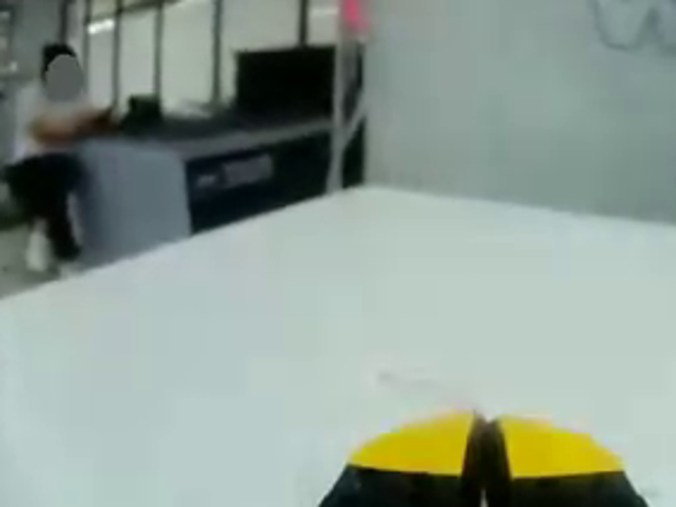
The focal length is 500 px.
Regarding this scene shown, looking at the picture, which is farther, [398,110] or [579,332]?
[398,110]

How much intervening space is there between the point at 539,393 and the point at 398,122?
2.311m

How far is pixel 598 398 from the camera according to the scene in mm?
303

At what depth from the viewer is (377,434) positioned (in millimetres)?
300

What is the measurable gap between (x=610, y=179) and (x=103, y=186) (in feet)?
7.935

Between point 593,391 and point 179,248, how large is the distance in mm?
522

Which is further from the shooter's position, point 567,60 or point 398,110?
point 398,110

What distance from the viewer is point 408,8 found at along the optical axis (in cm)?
229.5

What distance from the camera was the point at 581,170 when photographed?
2.132 m

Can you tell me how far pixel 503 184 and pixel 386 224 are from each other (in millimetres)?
1772

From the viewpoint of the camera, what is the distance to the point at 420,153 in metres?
2.492

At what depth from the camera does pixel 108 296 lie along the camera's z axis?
50.8 centimetres

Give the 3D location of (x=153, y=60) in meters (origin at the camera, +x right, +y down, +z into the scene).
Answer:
(-1.819, -1.688, 4.261)

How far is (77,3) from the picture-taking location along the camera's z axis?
15.536ft

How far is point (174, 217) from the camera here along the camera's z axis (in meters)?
2.006

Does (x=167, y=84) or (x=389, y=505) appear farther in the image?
(x=167, y=84)

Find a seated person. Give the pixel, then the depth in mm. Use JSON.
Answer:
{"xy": [53, 158], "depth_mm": 2292}

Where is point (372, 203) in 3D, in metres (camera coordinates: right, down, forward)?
(0.061, -0.087, 0.879)
